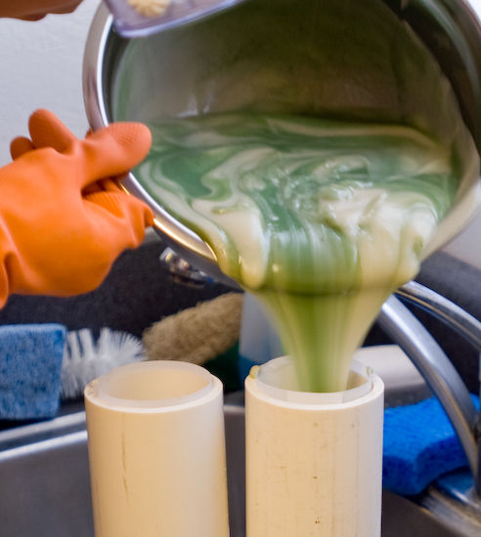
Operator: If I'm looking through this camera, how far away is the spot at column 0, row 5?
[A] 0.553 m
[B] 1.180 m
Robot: [A]
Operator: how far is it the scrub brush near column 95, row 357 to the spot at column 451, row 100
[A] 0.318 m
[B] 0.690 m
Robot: [A]
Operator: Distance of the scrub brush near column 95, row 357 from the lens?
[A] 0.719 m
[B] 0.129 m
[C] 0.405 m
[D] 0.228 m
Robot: [A]
